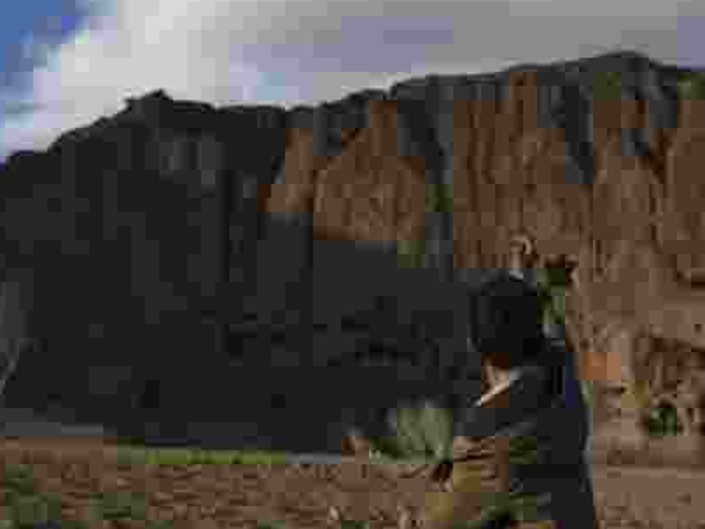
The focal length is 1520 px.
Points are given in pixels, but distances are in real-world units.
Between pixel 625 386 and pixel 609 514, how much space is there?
1948 centimetres

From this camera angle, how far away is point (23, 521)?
10.9m

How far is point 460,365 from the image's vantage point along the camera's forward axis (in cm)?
3416

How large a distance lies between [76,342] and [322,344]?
5.40 m

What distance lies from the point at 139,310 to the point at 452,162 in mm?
8524

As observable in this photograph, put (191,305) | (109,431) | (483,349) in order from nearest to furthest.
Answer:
(483,349) → (109,431) → (191,305)

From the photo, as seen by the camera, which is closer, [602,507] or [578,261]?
[602,507]

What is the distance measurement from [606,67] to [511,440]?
37470mm

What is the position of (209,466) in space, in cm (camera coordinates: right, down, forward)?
(-137, 196, 1499)

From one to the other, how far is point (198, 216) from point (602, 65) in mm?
11780

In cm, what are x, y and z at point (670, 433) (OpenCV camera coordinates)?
(694, 370, 3261)

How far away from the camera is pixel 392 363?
114 ft

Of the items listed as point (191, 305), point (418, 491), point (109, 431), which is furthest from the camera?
point (191, 305)

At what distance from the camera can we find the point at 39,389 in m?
33.1

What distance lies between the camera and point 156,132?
3797 centimetres

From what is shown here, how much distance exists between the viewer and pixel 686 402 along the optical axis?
109 feet

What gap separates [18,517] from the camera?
36.0 ft

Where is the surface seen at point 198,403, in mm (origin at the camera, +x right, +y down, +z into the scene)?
(-3330, 3054, 33944)

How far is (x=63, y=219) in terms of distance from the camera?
36765mm

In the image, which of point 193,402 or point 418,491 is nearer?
point 418,491

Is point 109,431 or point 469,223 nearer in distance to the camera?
point 109,431

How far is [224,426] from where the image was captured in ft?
108

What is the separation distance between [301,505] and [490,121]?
27052 millimetres
